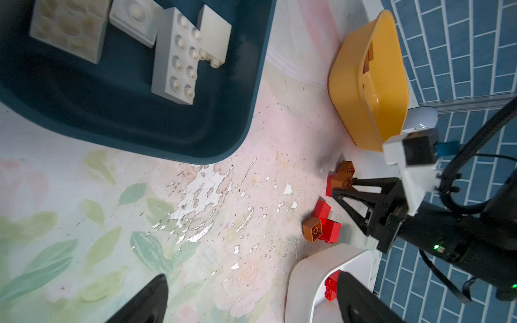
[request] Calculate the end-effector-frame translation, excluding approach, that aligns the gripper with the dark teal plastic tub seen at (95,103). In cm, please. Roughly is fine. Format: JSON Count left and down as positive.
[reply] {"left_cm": 13, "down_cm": -7}
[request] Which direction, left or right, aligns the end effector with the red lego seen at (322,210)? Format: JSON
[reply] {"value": "right"}
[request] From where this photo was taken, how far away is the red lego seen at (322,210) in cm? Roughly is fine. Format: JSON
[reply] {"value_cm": 36}
